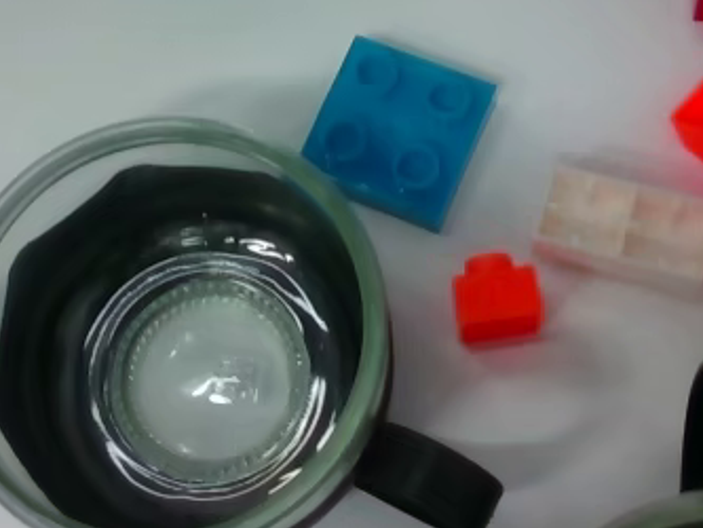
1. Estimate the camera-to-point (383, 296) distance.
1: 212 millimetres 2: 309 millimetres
1
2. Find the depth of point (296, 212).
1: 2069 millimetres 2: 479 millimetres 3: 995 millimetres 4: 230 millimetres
4
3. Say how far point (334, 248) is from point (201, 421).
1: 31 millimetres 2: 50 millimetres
2
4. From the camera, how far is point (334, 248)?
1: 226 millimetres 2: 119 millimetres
1
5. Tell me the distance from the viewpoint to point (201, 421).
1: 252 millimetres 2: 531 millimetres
1
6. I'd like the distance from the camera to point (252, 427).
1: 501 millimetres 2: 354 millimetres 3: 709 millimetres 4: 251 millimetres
4
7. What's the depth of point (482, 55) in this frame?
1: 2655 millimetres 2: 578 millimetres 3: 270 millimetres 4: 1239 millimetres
3
